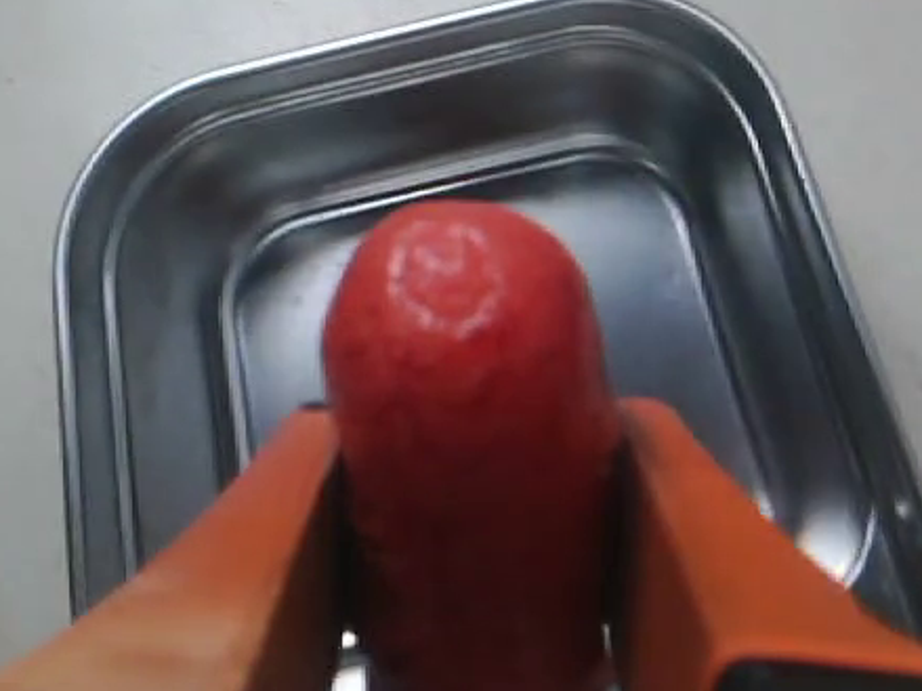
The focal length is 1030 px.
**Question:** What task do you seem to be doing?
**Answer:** I seem to be moving a red object into or out of a metal tray.

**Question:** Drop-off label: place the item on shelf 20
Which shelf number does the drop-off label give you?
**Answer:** The label says shelf 20.

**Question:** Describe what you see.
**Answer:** Orange gripper fingers hold a red, round-ended object above a shiny metal tray with rounded corners on a pale surface.

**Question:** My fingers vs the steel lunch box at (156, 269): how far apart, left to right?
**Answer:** left 72 mm

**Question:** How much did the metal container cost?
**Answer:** I can't tell its price from the photo.

